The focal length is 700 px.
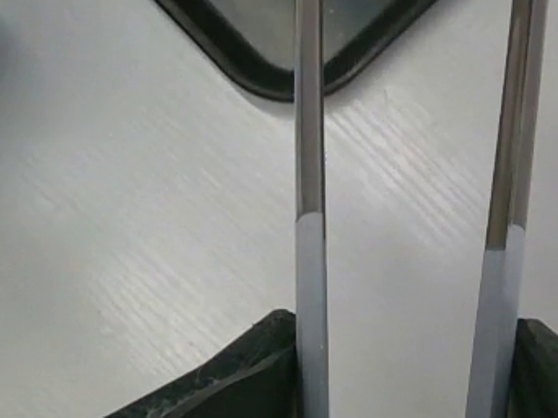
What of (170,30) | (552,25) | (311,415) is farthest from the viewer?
(170,30)

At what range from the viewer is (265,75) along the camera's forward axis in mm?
315

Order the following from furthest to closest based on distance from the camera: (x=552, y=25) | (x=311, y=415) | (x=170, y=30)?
(x=170, y=30)
(x=552, y=25)
(x=311, y=415)

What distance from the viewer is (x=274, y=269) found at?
1.053 feet

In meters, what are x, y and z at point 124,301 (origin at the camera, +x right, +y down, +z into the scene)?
(-0.067, 0.042, 0.331)

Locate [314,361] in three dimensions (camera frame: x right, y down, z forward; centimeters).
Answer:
(0.7, 2.7, 12.4)

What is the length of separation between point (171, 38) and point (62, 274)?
0.380 ft

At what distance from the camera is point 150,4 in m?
0.330

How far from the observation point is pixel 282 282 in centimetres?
32.0

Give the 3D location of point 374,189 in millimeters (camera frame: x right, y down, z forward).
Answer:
(44, -9, 315)

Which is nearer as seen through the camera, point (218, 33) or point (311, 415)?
point (311, 415)

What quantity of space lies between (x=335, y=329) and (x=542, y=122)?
0.132 metres

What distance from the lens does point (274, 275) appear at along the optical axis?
321 millimetres

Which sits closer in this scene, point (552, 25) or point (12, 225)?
point (552, 25)

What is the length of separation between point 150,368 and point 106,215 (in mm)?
71

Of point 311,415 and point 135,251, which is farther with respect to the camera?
point 135,251

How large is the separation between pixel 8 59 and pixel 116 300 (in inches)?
4.57

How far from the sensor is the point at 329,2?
317mm

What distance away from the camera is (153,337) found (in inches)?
12.94

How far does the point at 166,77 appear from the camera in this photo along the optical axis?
1.079 feet

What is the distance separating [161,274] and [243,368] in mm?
223

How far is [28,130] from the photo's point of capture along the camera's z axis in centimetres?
33.8

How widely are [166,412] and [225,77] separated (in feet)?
0.807
